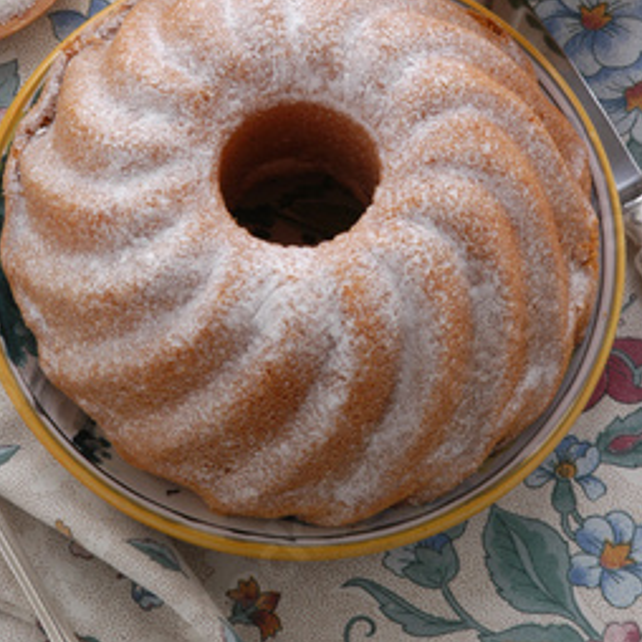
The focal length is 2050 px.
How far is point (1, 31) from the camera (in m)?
0.794
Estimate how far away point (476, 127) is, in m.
0.697
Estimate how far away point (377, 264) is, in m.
0.683
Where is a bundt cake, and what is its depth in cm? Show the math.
Pixel: (281, 309)
Endpoints: (24, 122), (569, 345)
Size in the image = √((569 − 24)² + (345 − 122)²) = 589 px
Actual size ≈ 20.1 cm
Distance from the camera = focal length × actual size / size in the image = 2050 × 20.1 / 589 = 70.0 cm
